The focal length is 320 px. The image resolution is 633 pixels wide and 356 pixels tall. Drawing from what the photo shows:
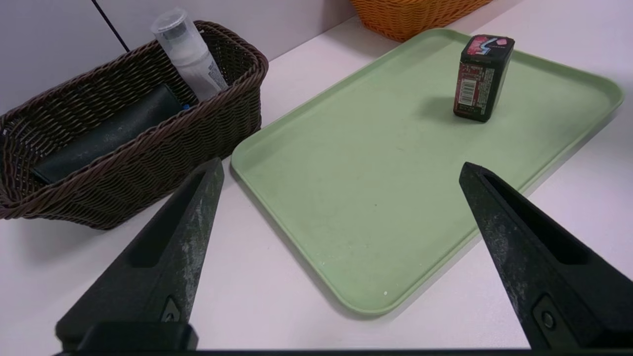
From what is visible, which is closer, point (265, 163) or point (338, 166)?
point (338, 166)

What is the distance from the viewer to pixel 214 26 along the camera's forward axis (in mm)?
428

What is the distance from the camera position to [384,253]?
28.6 cm

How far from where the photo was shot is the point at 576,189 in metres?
0.290

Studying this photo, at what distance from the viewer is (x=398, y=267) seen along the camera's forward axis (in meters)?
0.276

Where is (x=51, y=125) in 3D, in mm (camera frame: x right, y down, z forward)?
(-339, -69, 404)

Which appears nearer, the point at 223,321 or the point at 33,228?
the point at 223,321

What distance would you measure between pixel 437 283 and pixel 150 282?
0.245 meters

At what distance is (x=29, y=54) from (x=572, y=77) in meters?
0.641

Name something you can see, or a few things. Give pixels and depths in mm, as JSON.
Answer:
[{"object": "green tray", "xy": [345, 198], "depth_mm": 334}]

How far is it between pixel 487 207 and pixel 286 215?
24.9cm

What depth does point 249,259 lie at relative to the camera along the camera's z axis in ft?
1.026

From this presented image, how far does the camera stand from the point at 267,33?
52.4 centimetres

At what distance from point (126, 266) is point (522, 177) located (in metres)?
0.339

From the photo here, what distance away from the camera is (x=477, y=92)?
0.335 metres

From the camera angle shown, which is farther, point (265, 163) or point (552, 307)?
point (265, 163)

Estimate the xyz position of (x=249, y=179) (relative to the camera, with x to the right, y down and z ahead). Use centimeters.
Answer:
(-7.8, 0.0, 37.8)

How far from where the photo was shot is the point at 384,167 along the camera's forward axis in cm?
35.0
